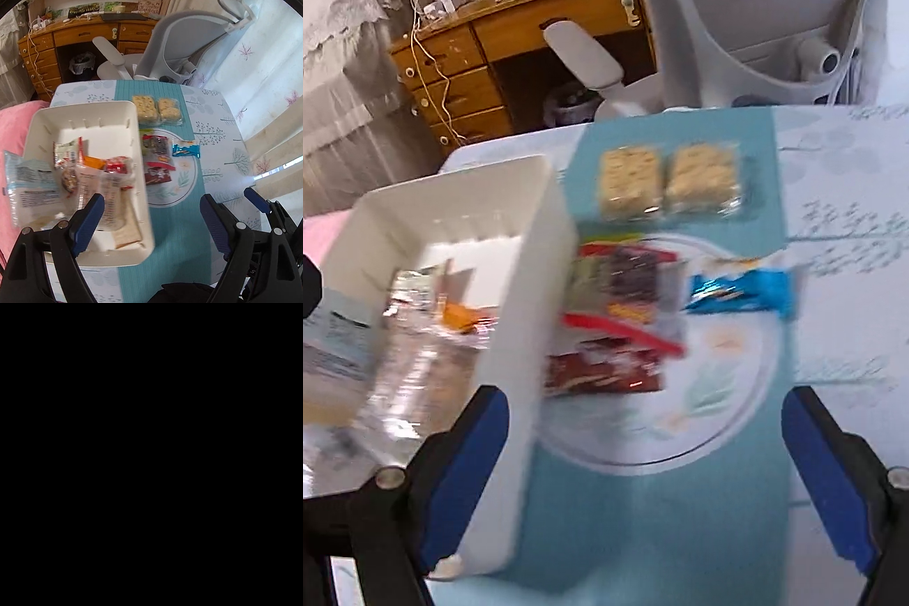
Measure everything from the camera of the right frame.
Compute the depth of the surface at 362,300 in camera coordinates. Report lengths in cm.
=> About 40.7 centimetres
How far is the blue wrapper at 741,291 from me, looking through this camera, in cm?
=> About 29.3 centimetres
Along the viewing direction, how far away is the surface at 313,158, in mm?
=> About 1375 millimetres
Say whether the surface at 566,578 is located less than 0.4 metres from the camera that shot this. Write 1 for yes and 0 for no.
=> 1
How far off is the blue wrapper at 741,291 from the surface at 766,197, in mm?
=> About 123 millimetres
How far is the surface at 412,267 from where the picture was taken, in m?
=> About 0.443 metres
